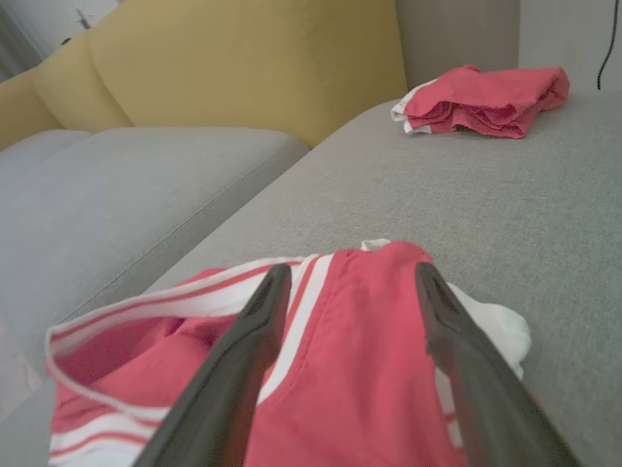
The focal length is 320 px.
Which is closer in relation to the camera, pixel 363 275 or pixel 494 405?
pixel 494 405

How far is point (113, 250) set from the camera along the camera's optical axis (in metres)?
0.499

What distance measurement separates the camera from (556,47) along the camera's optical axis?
69.4 centimetres

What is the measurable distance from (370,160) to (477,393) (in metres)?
0.329

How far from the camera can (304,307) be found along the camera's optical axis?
147mm

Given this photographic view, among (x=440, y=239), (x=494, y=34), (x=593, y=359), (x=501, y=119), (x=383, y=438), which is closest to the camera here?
(x=383, y=438)

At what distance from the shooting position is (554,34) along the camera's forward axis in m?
0.683

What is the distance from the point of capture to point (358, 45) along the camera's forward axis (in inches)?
24.55

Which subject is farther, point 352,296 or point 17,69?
point 17,69

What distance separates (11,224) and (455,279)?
3.161 feet

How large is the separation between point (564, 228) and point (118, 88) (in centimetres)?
147.3

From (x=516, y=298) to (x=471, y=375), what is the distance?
14.4 cm

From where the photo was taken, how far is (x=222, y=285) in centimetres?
16.9

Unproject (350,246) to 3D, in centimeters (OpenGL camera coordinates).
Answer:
(3.3, -1.0, -25.7)

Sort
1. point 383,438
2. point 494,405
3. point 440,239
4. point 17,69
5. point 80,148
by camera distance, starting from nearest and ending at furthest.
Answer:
point 494,405, point 383,438, point 440,239, point 80,148, point 17,69

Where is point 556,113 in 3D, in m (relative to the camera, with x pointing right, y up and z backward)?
(0.271, 0.134, -0.318)

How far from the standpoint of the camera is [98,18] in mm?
1684

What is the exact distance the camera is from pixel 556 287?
0.570 feet

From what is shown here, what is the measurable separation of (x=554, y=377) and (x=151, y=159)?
0.797 metres

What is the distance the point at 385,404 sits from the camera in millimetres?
109

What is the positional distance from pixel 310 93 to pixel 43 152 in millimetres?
1390

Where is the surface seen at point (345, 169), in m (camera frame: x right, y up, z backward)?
(0.042, 0.075, -0.373)

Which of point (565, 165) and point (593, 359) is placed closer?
point (593, 359)
